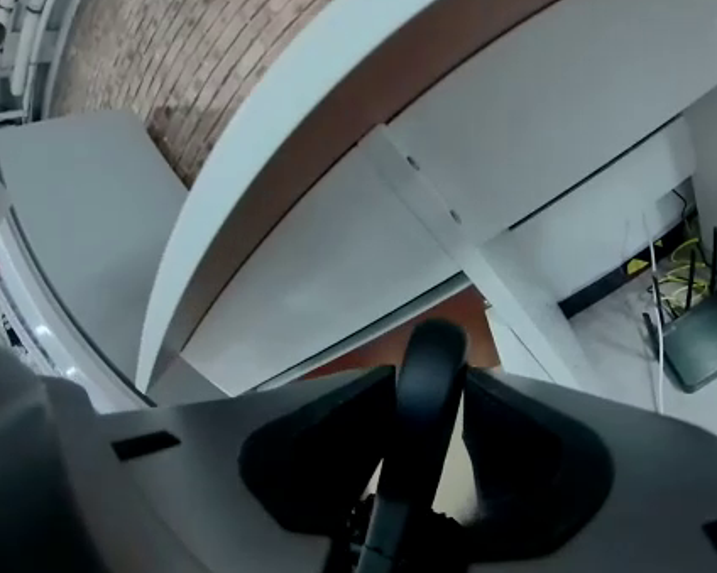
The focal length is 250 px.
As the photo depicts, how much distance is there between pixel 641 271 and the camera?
46.6 centimetres

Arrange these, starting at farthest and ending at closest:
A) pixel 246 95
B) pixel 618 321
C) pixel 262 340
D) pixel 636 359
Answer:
pixel 246 95 > pixel 618 321 > pixel 636 359 > pixel 262 340

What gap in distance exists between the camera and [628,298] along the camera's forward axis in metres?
0.48

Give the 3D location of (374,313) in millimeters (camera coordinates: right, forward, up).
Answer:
(9, 152, -16)

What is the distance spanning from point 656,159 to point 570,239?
30.2 cm

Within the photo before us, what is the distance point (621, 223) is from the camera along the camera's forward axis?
0.41 metres

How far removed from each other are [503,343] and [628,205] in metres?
0.65

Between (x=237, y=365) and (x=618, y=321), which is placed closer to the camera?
(x=237, y=365)

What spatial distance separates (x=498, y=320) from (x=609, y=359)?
662mm

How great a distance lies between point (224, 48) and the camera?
1.757ft

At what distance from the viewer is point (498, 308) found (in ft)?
0.41

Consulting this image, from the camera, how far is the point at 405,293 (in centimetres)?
13.6

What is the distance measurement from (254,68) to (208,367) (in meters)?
0.74

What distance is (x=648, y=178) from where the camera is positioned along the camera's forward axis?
31.4 cm

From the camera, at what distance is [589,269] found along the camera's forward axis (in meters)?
0.52

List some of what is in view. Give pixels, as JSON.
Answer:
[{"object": "black router", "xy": [714, 328]}]

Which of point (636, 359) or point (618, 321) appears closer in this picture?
point (636, 359)

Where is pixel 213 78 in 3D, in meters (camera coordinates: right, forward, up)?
(-0.473, 0.595, 0.580)
